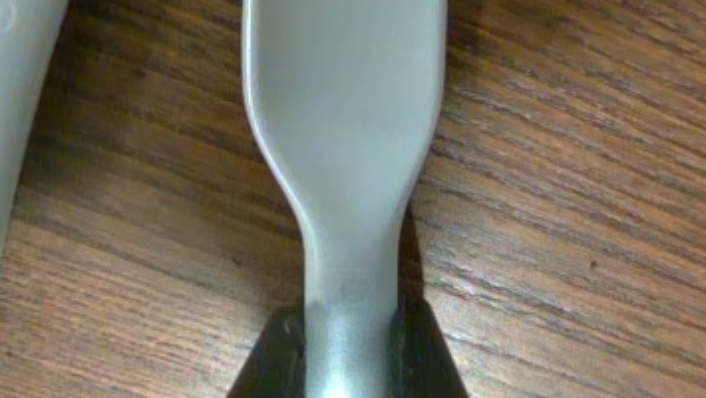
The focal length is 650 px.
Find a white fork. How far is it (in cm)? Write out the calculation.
Position in the image: (341, 10)
Edges: (248, 103), (439, 109)
Apparent size = sqrt((439 - 248)**2 + (109 - 103)**2) = 191 px
True size ~ 2.4 cm
Distance from the camera = focal length * true size / apparent size = 650 * 2.4 / 191 = 8.2 cm
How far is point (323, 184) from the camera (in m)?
0.083
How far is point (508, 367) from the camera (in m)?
0.101
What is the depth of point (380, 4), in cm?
7.8
